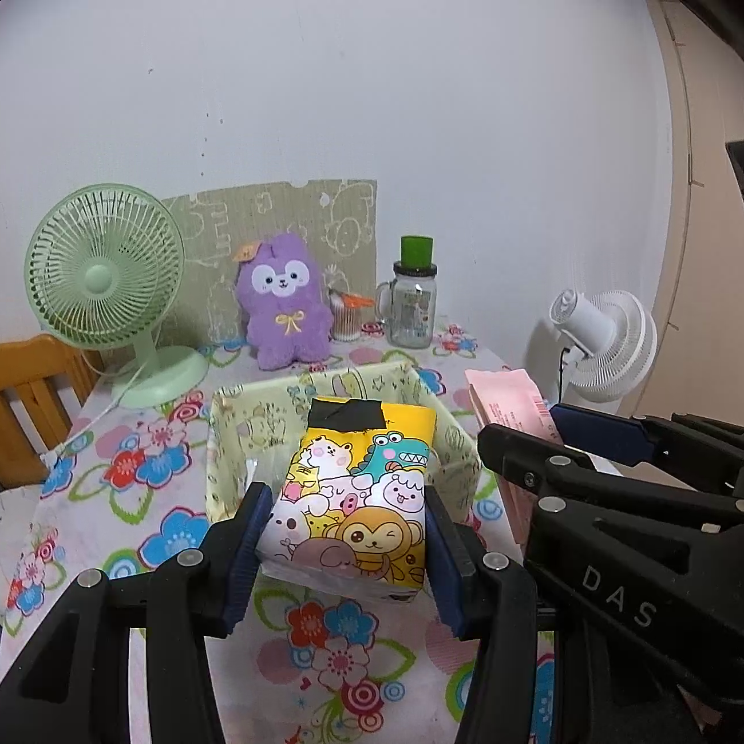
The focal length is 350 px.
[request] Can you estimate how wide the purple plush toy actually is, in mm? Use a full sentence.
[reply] The purple plush toy measures 127 mm across.
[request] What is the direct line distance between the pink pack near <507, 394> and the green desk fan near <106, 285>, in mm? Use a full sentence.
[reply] Measured in 3D, the distance from the pink pack near <507, 394> to the green desk fan near <106, 285> is 409 mm.
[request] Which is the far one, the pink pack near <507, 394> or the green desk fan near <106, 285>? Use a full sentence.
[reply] Measured from the camera, the farther of the pink pack near <507, 394> and the green desk fan near <106, 285> is the green desk fan.
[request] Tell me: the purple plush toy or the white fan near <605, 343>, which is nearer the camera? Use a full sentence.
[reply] Of the white fan near <605, 343> and the purple plush toy, the one nearer the lens is the purple plush toy.
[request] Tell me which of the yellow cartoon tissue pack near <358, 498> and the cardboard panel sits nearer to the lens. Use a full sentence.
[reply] In the comparison between the yellow cartoon tissue pack near <358, 498> and the cardboard panel, the closer to the camera is the yellow cartoon tissue pack.
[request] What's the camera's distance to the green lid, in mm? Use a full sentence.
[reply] The green lid has a depth from the camera of 507 mm.
